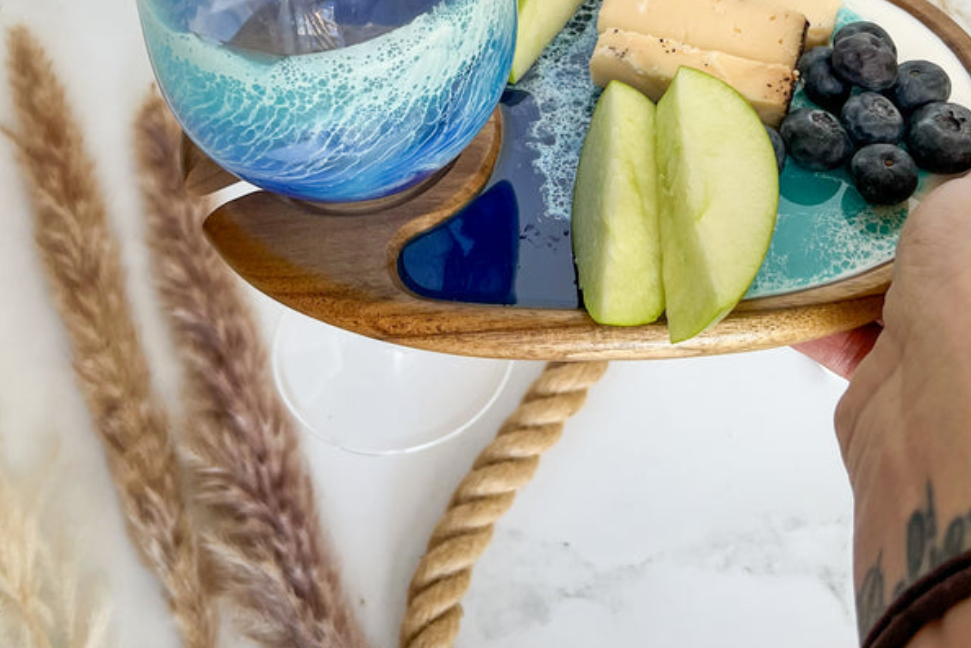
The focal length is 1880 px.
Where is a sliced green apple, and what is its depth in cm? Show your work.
Location: (710, 198)
Opposite edges: (703, 329), (710, 77)
Apparent size = √((710 - 703)² + (329 - 77)²) = 252 px
True size ≈ 5.6 cm
Depth = focal length · true size / apparent size = 1880 · 5.6 / 252 = 41.8 cm
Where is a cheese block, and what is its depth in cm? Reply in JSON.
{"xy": [703, 20], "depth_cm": 46.2}
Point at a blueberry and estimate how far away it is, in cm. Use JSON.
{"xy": [945, 138], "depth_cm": 43.5}
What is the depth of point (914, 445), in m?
0.36
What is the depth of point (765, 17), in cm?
46.3
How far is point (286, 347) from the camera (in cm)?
51.0
